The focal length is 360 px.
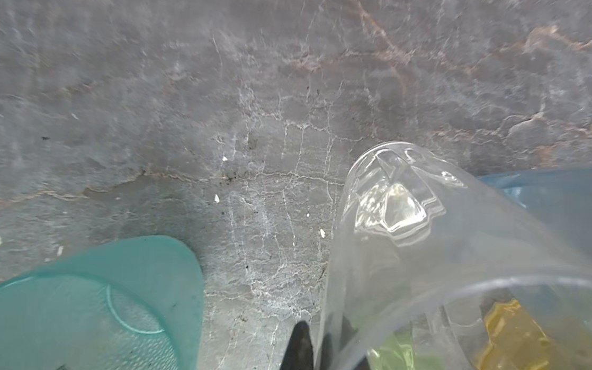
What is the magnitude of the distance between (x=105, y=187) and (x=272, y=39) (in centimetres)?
13.5

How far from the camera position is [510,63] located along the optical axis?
0.823 ft

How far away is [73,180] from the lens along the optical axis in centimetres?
22.6

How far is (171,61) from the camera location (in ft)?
0.744

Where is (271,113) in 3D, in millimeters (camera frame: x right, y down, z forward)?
(-15, -46, 235)

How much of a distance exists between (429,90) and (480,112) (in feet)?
0.140

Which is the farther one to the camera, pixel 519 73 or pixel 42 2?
pixel 519 73

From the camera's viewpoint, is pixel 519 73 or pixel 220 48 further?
pixel 519 73

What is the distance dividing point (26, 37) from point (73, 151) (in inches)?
2.70

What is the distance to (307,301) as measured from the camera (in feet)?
0.804

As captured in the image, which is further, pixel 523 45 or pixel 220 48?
pixel 523 45

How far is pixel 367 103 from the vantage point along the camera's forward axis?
241 millimetres

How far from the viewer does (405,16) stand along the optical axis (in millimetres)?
240

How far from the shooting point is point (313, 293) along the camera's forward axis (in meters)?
0.245

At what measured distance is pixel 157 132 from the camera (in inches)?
9.01

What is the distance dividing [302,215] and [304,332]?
14.6 centimetres

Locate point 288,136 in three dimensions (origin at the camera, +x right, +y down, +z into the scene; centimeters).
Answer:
(-0.4, -3.1, 23.7)
